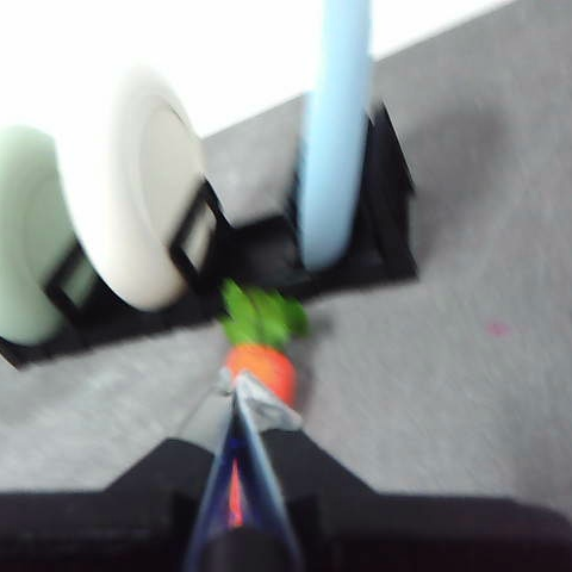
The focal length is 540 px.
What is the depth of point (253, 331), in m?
0.34
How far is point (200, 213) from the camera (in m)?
0.47
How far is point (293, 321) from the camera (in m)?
0.35
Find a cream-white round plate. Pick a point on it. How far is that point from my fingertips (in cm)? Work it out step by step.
Where the fingertips would meet: at (235, 388), depth ~ 13.4 cm
Cream-white round plate: at (132, 166), depth ~ 37.7 cm
Forward = object depth - fingertip depth = 37.7 - 13.4 = 24.3 cm
Right of the fingertips ~ -7.2 cm
Down from the fingertips ~ -10.9 cm
Distance = sqrt(forward**2 + right**2 + down**2) = sqrt(24.3**2 + (-7.2)**2 + (-10.9)**2) = 27.6 cm
